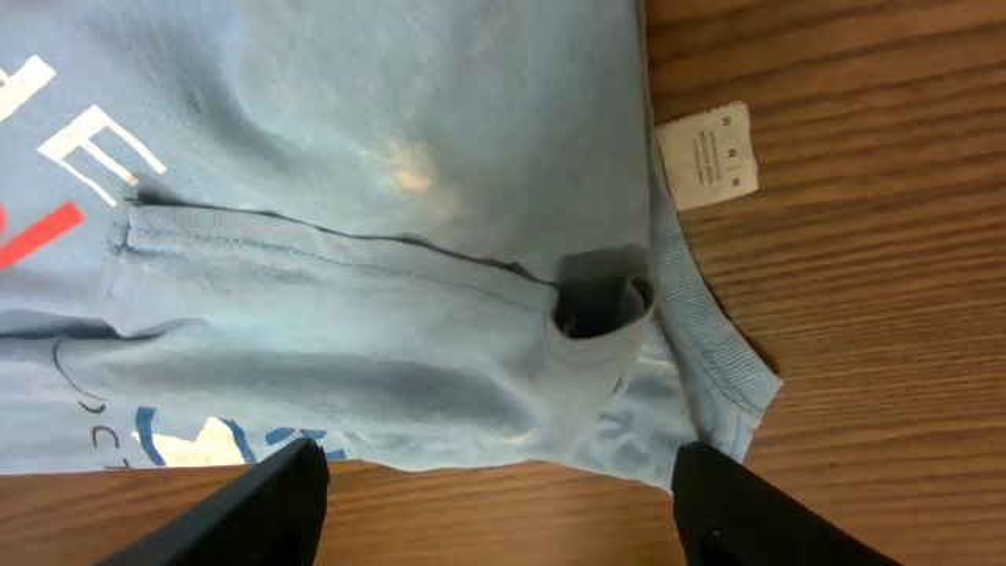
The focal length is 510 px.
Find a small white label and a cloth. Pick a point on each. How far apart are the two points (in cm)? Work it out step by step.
Small white label: at (708, 154), depth ~ 13.8 cm
Cloth: at (371, 268), depth ~ 15.6 cm
Difference in the image plane ~ 10.0 cm
Depth difference = 15.6 - 13.8 = 1.8 cm
Total distance = sqrt(difference in the image plane**2 + depth difference**2) = sqrt(10.0**2 + 1.8**2) = 10.2 cm
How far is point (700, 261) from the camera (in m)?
0.156
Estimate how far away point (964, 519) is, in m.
0.199
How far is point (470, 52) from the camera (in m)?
0.111
